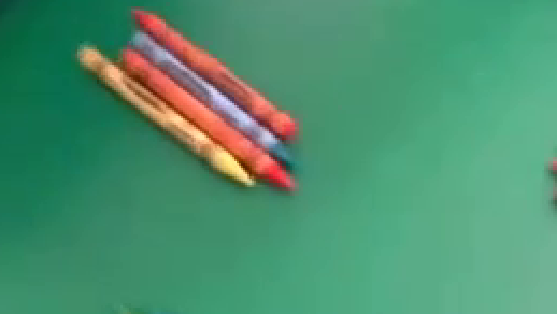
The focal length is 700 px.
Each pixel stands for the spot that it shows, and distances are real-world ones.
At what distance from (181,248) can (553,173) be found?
0.505 ft

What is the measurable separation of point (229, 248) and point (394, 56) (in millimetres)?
112

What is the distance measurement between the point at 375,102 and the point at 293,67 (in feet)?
0.127

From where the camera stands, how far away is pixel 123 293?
26.8cm

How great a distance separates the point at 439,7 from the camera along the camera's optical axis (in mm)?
319

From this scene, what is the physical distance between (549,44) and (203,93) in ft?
0.505

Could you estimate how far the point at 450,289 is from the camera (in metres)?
0.261

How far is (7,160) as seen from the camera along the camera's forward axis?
29.6 centimetres

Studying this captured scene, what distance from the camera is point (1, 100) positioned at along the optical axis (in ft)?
1.013

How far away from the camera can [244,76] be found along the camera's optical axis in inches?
12.12

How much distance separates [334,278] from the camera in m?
0.265

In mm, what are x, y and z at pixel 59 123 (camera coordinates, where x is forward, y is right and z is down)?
(302, -90, -13)

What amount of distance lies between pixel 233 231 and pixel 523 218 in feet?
0.381

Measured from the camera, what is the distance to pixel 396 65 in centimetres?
30.6

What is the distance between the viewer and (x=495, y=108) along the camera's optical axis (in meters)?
0.294

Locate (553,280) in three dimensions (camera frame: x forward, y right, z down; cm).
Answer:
(25.9, 10.7, 4.8)

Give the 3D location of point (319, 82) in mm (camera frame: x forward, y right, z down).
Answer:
(304, 18, -31)

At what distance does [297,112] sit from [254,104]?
0.061 ft
